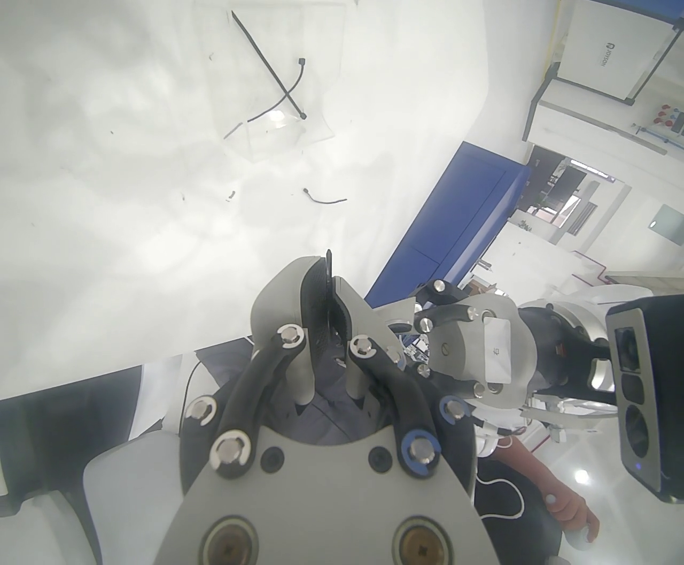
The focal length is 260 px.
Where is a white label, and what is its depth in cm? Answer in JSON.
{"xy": [497, 330], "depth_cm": 15.9}
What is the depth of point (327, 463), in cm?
5.7
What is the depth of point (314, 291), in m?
0.118
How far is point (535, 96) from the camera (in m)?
3.185
